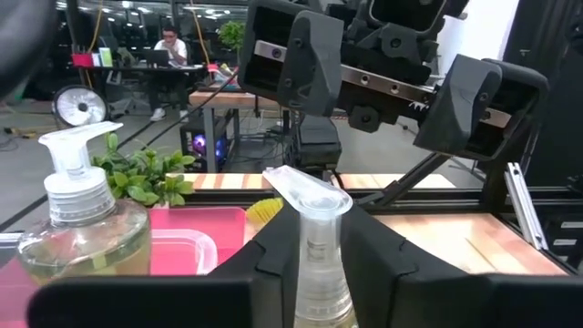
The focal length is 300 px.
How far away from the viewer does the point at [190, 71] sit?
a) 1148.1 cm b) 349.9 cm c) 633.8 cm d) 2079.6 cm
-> b) 349.9 cm
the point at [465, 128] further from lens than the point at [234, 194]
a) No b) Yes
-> a) No
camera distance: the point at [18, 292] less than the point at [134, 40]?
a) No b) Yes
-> b) Yes
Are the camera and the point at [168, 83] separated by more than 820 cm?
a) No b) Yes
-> a) No
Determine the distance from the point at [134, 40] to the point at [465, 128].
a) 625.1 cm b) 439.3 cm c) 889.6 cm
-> b) 439.3 cm
